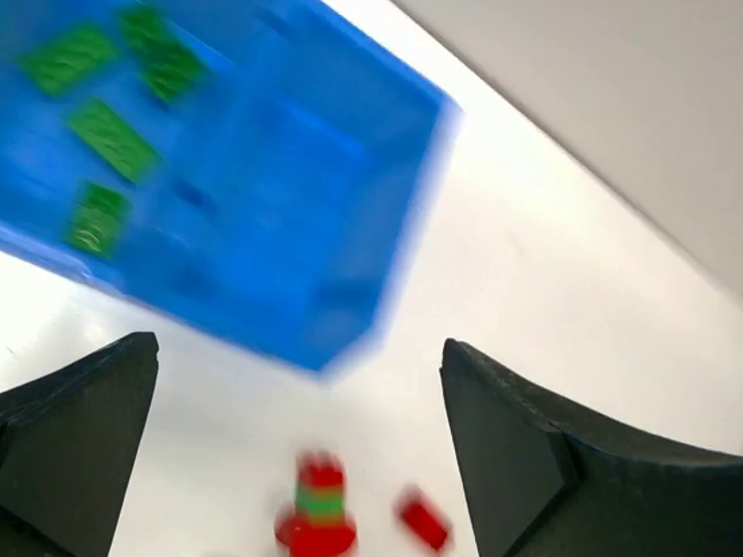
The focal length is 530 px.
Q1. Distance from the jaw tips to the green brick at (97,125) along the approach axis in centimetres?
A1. Approximately 26.1 centimetres.

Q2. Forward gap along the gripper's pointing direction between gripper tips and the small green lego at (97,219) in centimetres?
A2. 20.4 centimetres or so.

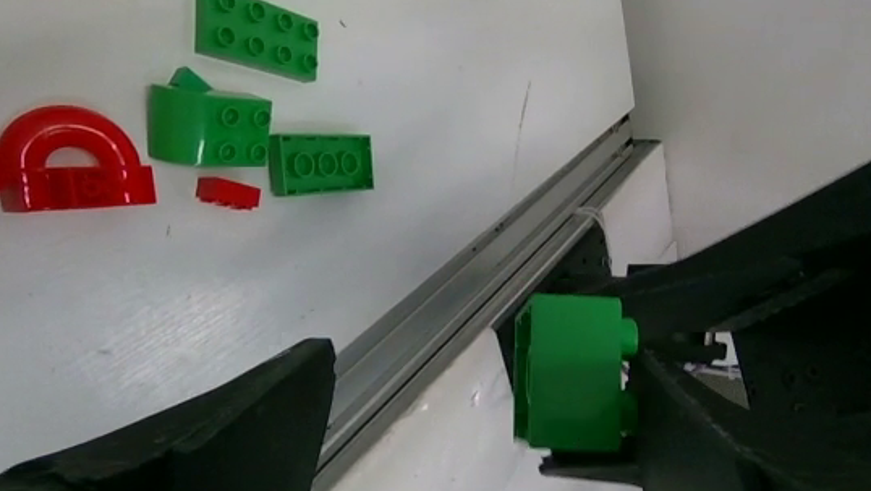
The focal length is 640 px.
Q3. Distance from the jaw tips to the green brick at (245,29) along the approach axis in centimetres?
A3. Approximately 20.2 centimetres.

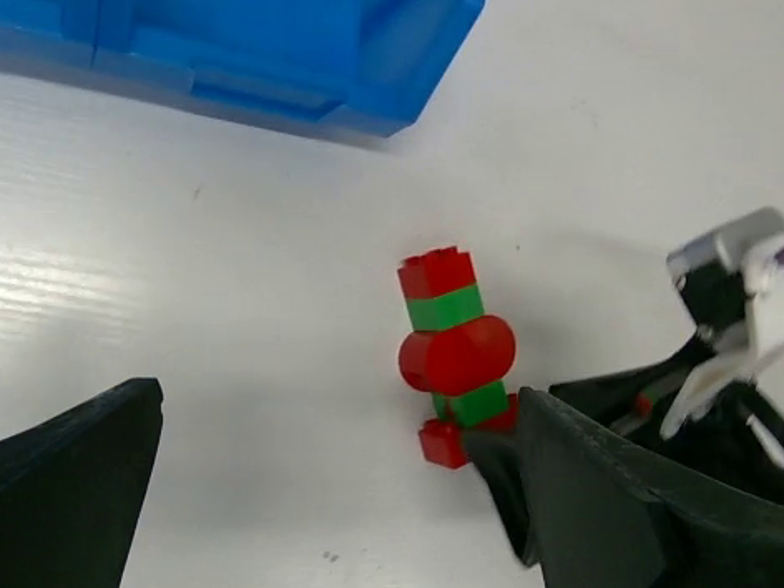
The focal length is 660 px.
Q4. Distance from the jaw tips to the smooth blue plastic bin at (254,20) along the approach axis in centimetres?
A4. Approximately 26.6 centimetres.

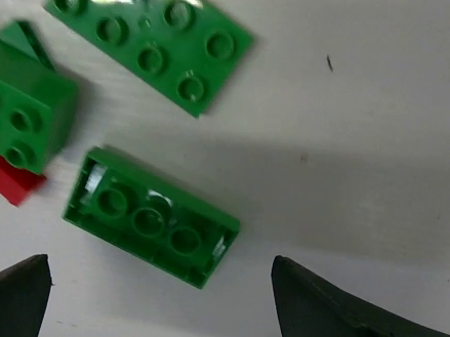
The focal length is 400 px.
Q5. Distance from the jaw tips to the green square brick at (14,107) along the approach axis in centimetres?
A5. Approximately 2.9 centimetres.

